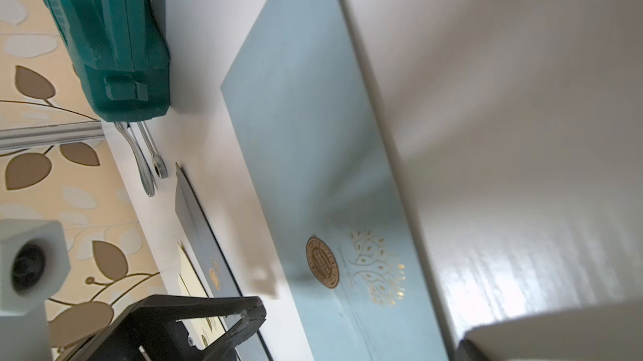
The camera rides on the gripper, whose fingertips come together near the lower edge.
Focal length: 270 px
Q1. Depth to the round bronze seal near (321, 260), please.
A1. around 0.145m

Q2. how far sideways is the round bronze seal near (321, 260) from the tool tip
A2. left by 0.012m

